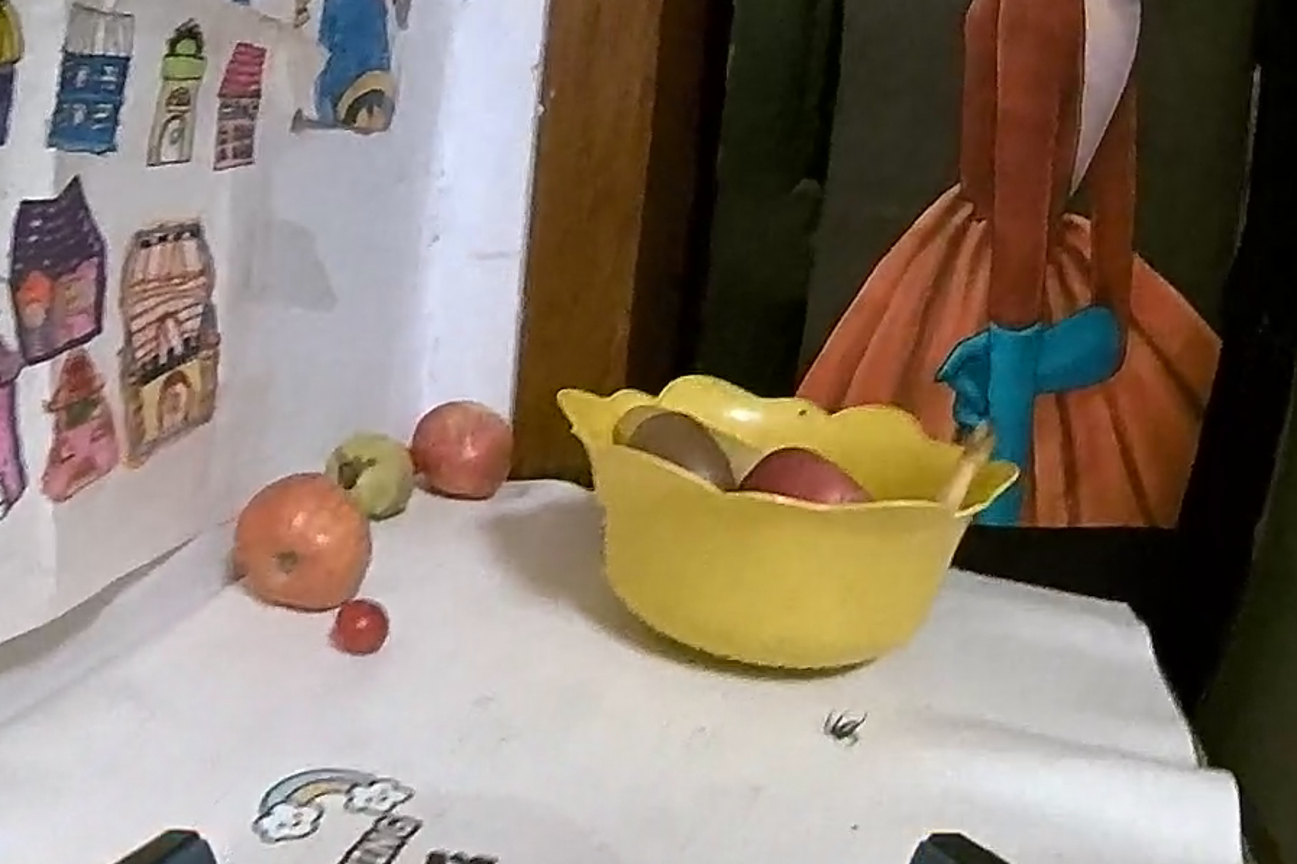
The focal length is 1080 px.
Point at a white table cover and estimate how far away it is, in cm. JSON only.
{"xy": [497, 737], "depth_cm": 42.4}
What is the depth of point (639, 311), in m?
0.743
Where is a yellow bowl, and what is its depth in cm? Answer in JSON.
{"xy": [772, 570], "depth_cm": 44.3}
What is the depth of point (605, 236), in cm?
70.4
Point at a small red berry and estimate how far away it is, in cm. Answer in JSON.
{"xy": [359, 624], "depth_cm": 47.4}
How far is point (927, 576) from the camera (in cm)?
47.1
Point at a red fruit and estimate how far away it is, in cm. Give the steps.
Location: (808, 476)
Edge pixels: (754, 466), (863, 488)
Span in pixels = sqrt((863 - 754)^2 + (488 - 466)^2) = 111 px
Real span ≈ 4.9 cm
Distance from the camera = focal length * real span / span in pixels = 1080 * 4.9 / 111 = 47.7 cm
